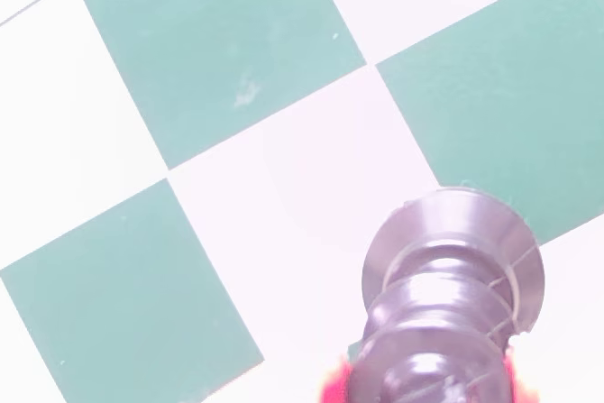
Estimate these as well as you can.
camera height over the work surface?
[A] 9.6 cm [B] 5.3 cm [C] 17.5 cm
C
